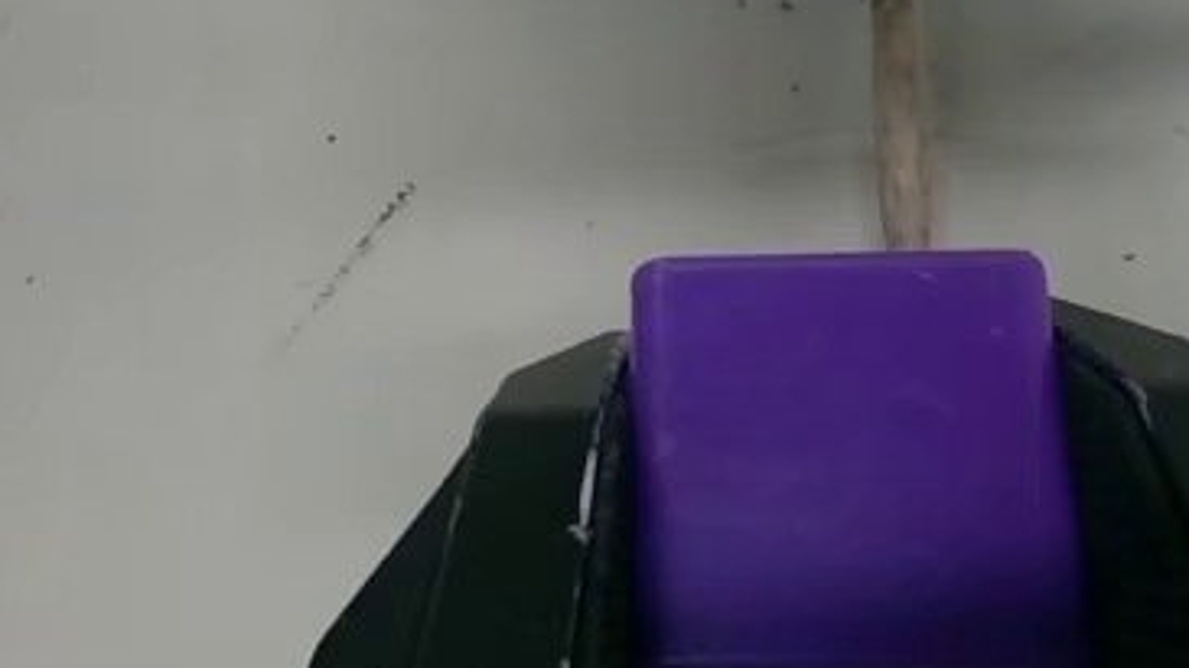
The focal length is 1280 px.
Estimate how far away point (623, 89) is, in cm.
12.9
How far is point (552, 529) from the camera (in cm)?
6.8
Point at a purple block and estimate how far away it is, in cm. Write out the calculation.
Pixel: (858, 487)
Edges: (635, 510), (1072, 500)
Apparent size = sqrt((1072 - 635)^2 + (510 - 500)^2) = 437 px
Real size ≈ 2.7 cm
Depth = focal length * real size / apparent size = 1280 * 2.7 / 437 = 7.9 cm
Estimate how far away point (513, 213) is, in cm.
12.2
